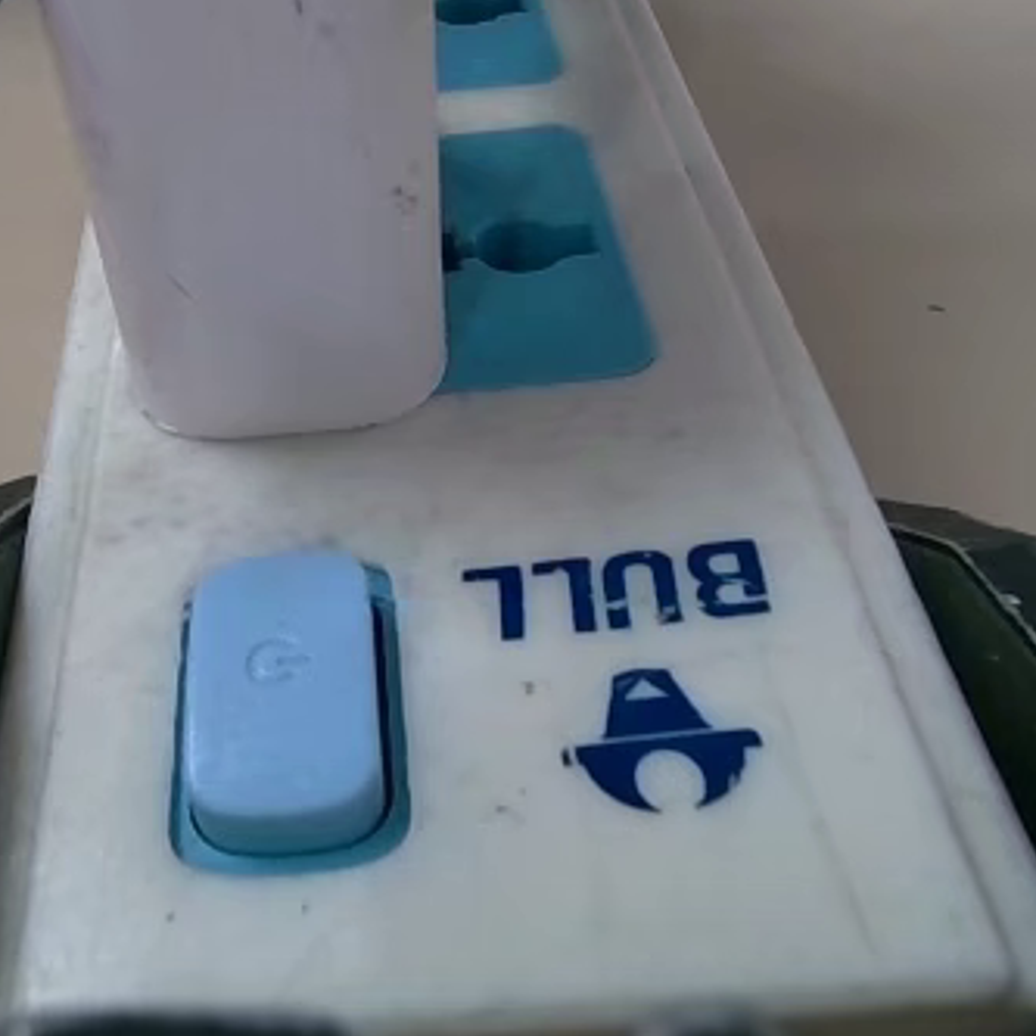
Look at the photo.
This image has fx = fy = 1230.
[request] Which way could the switch at [281, 707] slide in the image and risk hitting the power strip at [602, 598], right or left?
[reply] right
[request] If the white charger at [241, 70] tows the power strip at [602, 598] behind it, which way is the pair heading in the image, right or left?
[reply] left
